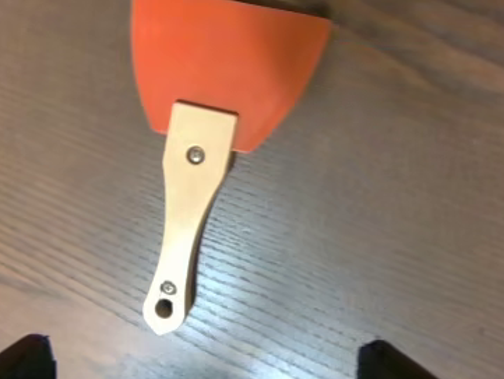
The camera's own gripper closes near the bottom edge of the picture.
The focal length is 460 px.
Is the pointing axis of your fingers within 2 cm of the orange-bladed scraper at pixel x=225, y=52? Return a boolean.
False

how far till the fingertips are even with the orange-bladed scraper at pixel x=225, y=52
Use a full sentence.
The fingertips would draw level with the orange-bladed scraper at pixel x=225, y=52 after a forward move of 16.4 cm.

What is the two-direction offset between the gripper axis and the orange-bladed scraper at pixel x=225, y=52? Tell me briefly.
You'd move 0.9 cm right and 4.0 cm up.

